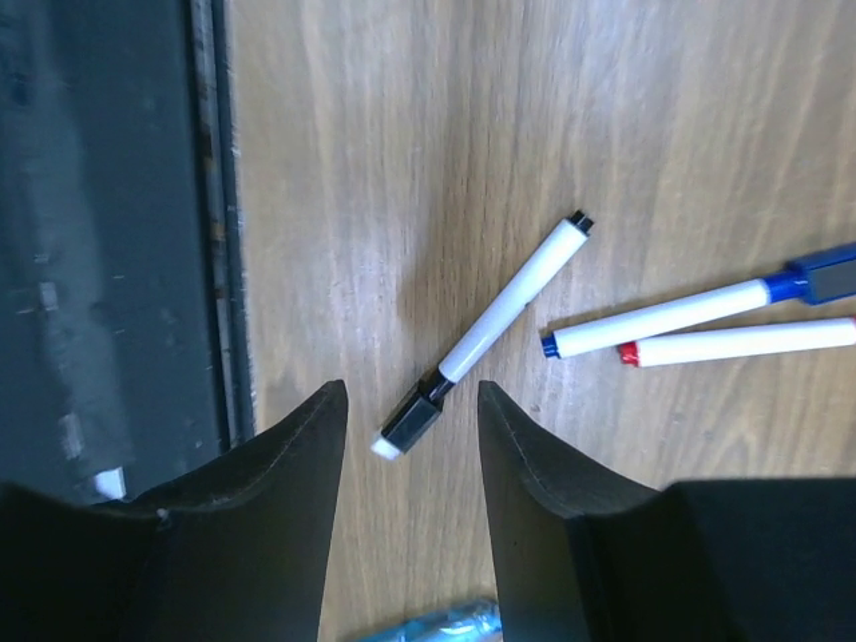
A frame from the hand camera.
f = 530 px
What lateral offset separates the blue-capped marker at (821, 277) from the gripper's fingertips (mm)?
right 124

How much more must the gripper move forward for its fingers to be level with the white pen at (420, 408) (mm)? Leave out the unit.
17

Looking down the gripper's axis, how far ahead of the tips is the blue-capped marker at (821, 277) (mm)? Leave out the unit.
30

